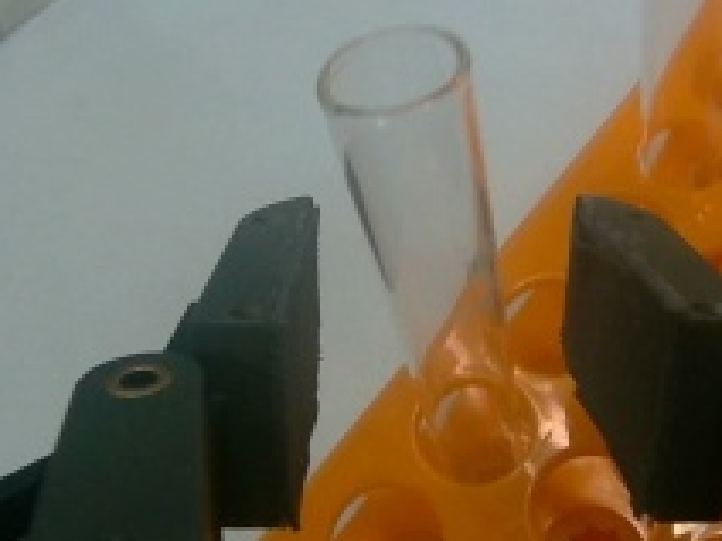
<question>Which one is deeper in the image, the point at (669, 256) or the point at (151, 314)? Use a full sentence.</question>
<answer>Seen from the camera, of the point at (151, 314) and the point at (669, 256) the further one is the point at (151, 314).</answer>
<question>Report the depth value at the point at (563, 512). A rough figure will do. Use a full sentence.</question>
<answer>The point at (563, 512) appears at a camera distance of 11 cm.</answer>
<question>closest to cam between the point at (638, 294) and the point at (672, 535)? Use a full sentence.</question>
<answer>Comparing the point at (638, 294) with the point at (672, 535), the nearer to the camera is the point at (638, 294).</answer>
